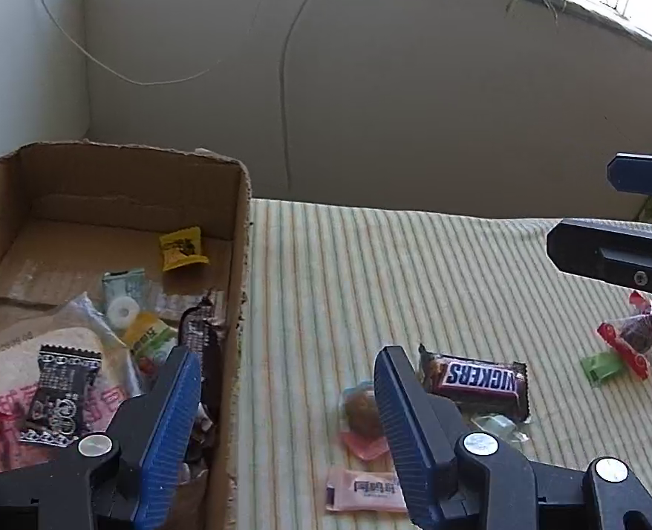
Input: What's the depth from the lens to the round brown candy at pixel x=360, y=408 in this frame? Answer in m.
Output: around 0.218 metres
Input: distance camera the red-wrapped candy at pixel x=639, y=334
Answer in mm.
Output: around 276 millimetres
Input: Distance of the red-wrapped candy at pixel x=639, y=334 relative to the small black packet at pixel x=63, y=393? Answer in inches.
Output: around 13.9 inches
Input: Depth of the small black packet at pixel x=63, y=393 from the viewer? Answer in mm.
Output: around 152 millimetres
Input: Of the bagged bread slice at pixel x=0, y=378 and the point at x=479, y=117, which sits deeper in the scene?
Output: the point at x=479, y=117
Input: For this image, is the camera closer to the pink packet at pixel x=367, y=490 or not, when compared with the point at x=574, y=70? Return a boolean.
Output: true
